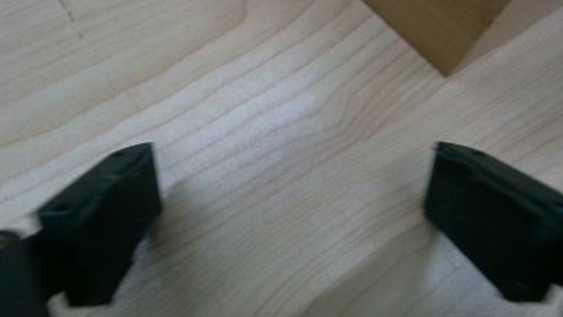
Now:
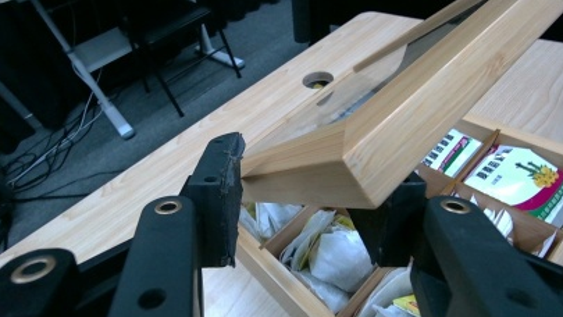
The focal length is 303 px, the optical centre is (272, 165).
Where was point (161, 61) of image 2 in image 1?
out of view
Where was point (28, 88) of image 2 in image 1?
out of view
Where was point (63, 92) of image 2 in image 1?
out of view
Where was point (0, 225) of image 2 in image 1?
out of view
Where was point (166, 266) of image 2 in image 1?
on the gripper
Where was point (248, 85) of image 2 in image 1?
out of view
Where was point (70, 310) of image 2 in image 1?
on the gripper
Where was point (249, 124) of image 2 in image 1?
out of view
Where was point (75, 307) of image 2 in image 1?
on the gripper
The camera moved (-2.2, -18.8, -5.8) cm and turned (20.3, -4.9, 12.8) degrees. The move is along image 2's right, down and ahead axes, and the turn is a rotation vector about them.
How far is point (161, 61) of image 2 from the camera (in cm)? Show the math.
Match in image 1: out of view, so can't triangulate
Depth ≈ 215.4 cm
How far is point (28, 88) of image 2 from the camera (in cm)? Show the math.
Match in image 1: out of view, so can't triangulate
Depth ≈ 169.5 cm
